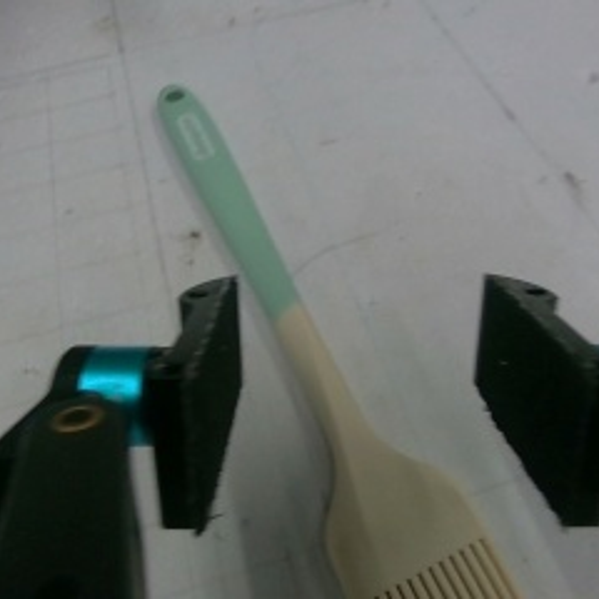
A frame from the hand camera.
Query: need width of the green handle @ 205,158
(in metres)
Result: Around 0.013 metres
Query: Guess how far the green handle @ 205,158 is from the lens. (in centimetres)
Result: Around 17.9 centimetres
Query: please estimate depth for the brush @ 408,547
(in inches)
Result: Around 4.4 inches
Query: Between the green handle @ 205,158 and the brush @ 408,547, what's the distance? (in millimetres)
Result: Around 131 millimetres
